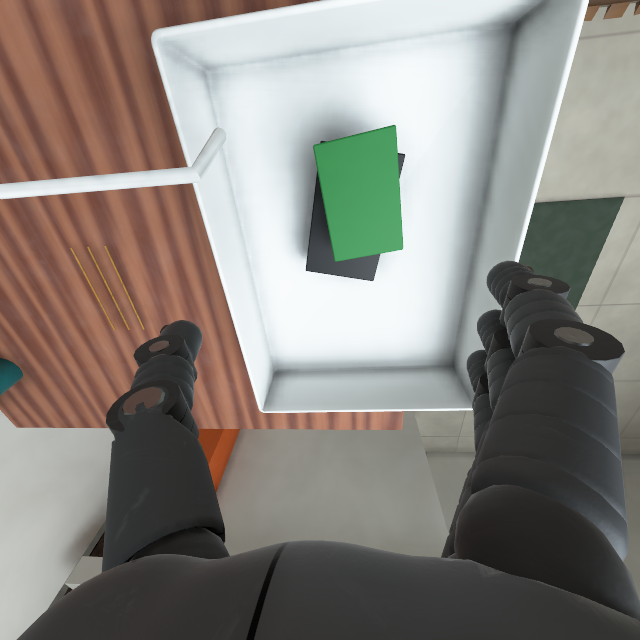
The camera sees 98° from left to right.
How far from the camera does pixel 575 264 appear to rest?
1138 millimetres

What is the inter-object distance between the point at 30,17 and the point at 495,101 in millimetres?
554

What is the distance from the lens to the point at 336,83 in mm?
330

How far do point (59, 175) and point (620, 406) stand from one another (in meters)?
2.403

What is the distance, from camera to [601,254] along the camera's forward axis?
1.119m

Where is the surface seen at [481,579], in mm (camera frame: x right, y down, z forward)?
(17, 28, 30)

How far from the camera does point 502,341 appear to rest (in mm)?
104

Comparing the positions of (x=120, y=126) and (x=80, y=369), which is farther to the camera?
(x=80, y=369)

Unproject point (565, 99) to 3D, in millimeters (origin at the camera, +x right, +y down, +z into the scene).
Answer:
(786, -706, 888)

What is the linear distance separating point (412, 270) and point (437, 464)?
5.669 feet

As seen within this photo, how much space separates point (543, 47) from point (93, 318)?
2.451ft

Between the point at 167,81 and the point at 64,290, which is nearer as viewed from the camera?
the point at 167,81

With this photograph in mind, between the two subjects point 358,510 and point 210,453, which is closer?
point 358,510

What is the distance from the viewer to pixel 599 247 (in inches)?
43.25

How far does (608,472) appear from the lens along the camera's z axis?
4.0 centimetres

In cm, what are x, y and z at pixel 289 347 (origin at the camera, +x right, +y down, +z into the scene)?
(-5.9, 5.3, 53.3)

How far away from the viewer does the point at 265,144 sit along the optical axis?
366 mm

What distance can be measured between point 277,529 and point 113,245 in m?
1.212

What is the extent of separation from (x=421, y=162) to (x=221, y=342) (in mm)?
450

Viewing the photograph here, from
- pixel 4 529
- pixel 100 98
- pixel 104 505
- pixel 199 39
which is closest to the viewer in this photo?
pixel 199 39

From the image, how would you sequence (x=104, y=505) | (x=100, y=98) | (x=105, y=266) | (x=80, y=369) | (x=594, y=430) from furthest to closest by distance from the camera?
(x=104, y=505), (x=80, y=369), (x=105, y=266), (x=100, y=98), (x=594, y=430)

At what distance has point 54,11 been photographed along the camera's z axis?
1.048 feet

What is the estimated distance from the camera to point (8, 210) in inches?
17.35
